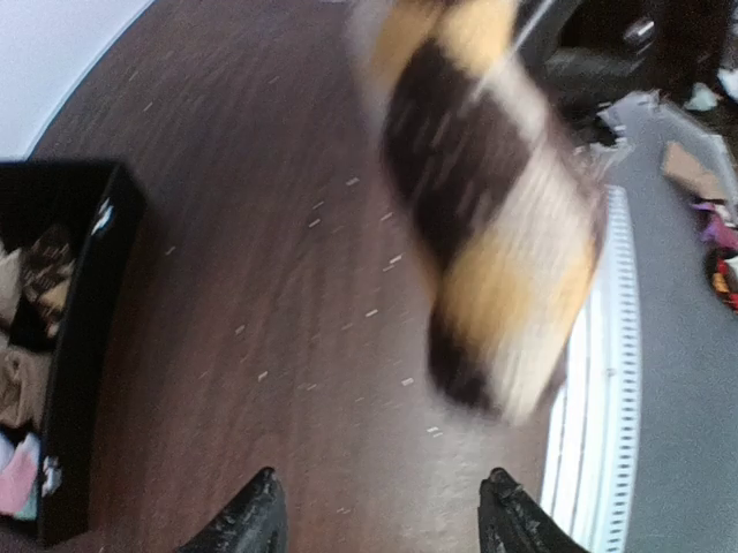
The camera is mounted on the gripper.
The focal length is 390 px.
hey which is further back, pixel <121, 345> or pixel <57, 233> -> Pixel <121, 345>.
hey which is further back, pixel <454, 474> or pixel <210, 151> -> Pixel <210, 151>.
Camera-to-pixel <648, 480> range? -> 34.6 centimeters.
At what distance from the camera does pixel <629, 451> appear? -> 35.6 centimeters.
